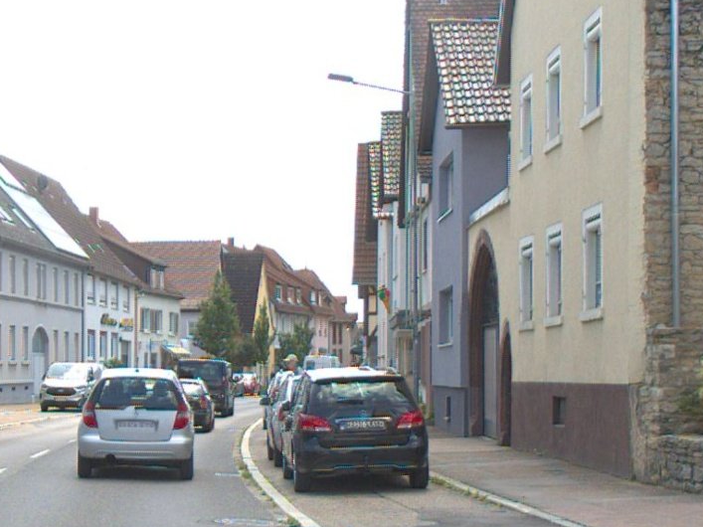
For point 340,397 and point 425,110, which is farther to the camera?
point 425,110

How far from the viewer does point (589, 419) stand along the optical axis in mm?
23494

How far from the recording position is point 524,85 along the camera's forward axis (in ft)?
93.5

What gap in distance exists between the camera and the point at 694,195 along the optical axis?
21.2m

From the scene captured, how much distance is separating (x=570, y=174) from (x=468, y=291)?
10645mm

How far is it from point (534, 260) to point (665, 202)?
20.8 ft

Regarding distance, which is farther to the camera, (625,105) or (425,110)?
(425,110)

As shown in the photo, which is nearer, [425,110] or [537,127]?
[537,127]

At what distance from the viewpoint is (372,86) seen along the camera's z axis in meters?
41.2

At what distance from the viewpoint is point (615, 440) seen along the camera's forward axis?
2187 cm

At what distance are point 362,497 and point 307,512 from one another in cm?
214

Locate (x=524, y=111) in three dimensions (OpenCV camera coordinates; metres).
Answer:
(2.96, -2.48, 28.64)

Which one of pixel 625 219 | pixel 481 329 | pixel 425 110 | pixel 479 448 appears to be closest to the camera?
pixel 625 219

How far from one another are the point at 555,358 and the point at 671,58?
5.96m

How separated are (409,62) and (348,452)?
28750 mm

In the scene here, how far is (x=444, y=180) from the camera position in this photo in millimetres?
39948

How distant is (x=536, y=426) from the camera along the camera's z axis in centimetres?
2731

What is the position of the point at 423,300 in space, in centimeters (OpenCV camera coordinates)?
(195, 98, 4456)

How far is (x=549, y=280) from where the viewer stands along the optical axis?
2627cm

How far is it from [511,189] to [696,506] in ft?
43.7

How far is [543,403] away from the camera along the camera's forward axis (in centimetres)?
2661

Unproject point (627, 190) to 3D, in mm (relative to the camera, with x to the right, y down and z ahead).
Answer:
(3523, -876, 21279)

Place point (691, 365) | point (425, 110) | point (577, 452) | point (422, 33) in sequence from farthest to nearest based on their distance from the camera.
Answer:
point (422, 33) → point (425, 110) → point (577, 452) → point (691, 365)
